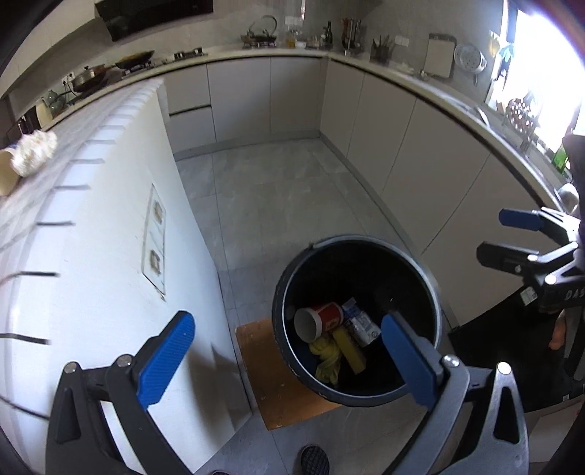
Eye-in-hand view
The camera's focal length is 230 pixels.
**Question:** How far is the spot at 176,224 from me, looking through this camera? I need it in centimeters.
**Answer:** 46.0 cm

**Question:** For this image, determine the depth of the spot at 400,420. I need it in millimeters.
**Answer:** 651 mm

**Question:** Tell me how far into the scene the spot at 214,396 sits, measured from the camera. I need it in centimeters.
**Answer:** 37.1 cm

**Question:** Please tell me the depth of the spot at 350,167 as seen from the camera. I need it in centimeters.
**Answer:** 147.1 cm

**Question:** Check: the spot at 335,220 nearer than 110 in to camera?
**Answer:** yes

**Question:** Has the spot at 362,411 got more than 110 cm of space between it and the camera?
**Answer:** no

